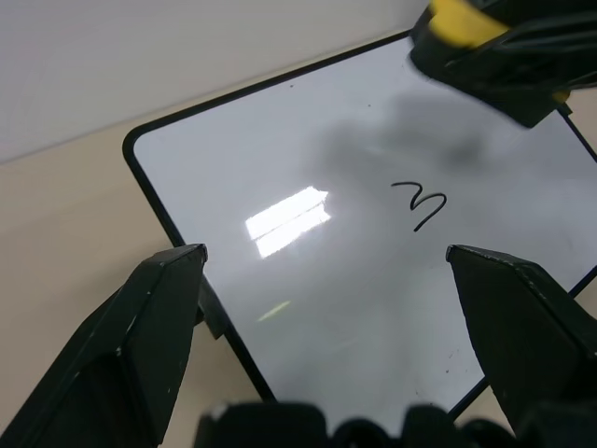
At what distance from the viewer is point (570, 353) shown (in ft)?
0.202

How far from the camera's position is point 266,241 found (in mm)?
177

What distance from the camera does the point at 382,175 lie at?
208 mm

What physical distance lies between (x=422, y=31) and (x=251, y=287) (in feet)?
0.412

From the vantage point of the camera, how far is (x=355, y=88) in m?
0.220

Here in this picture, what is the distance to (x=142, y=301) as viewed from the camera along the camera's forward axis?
0.223 ft

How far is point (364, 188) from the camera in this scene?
0.663ft

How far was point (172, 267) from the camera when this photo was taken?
8.1cm

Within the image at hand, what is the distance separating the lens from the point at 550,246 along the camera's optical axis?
0.227m

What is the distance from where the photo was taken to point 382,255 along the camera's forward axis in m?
0.193

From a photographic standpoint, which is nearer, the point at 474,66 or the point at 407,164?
the point at 474,66

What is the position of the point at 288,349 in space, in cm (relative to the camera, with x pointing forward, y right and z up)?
(16.6, -0.4, -5.6)

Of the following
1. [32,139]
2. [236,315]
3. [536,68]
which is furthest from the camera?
[32,139]

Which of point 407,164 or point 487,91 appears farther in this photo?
point 407,164

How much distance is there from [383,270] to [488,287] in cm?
10.5

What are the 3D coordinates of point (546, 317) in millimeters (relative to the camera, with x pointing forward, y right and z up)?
(67, 46, -17)

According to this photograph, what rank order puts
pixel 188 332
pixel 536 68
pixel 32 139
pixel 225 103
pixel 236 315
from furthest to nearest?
pixel 32 139
pixel 225 103
pixel 236 315
pixel 536 68
pixel 188 332

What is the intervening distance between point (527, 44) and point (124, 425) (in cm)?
15.3

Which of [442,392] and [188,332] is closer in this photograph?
[188,332]

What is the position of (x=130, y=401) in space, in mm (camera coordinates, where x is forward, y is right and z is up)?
(64, -29, -31)

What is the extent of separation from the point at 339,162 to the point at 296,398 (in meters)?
0.120

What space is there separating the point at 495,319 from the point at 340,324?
0.327 feet

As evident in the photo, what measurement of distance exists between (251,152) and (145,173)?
0.052 m
